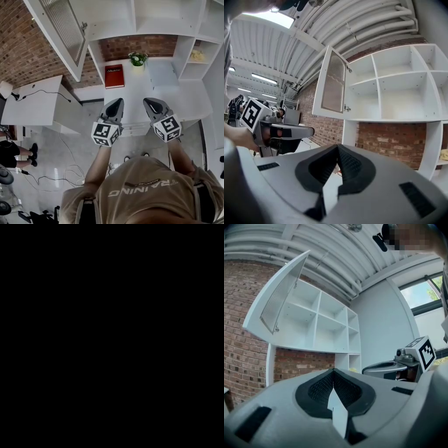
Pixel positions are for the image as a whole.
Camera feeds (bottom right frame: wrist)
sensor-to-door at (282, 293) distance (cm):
24
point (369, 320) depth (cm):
118
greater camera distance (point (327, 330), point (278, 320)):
point (327, 330)
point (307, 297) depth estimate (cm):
69
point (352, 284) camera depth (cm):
108
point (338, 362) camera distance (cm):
79
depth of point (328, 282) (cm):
106
